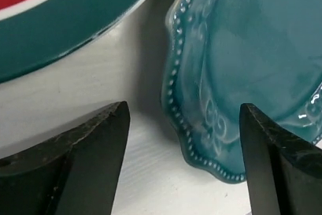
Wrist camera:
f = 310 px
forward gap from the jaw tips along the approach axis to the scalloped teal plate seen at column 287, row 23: 6.8 cm
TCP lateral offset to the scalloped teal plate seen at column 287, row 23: right 6.5 cm
